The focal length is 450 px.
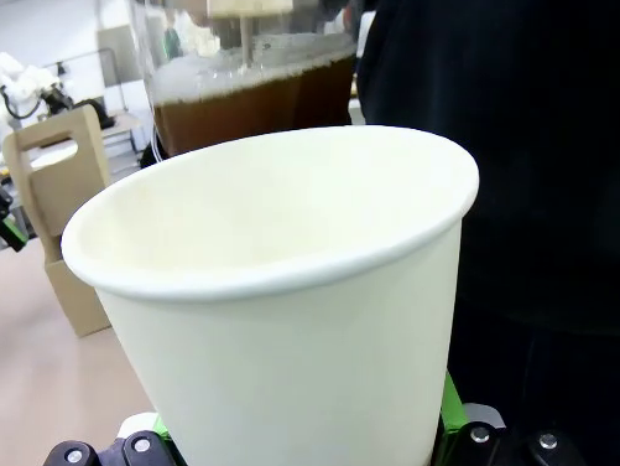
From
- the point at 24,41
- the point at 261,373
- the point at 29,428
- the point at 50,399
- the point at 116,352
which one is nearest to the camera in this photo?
the point at 261,373

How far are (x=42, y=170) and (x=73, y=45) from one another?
19.431 feet

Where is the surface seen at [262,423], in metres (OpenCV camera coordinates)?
(-0.008, 0.031, 0.069)

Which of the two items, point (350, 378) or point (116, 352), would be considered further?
point (116, 352)

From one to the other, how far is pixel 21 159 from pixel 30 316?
0.20 m

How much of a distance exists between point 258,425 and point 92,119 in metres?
0.49

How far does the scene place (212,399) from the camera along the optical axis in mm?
68

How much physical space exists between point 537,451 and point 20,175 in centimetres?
50.1

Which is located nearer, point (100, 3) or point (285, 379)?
point (285, 379)

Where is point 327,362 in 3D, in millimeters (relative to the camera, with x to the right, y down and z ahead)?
(3, 19, 64)

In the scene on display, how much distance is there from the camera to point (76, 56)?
16.787 ft

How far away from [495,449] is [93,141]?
492 mm

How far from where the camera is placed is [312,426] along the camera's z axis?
70mm

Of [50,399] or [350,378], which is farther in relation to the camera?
[50,399]

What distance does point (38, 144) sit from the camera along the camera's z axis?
1.389 ft

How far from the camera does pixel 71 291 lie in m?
0.42

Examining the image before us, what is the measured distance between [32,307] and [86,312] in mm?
147

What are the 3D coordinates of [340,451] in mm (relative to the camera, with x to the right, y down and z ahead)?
(6, 39, 74)

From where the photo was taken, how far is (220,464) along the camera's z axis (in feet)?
0.26

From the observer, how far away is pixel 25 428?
0.31 m

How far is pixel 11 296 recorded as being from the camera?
0.54 metres

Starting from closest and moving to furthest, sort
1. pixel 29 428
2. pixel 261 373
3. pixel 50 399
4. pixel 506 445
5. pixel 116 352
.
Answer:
1. pixel 261 373
2. pixel 506 445
3. pixel 29 428
4. pixel 50 399
5. pixel 116 352

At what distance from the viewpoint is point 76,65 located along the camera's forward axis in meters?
5.15
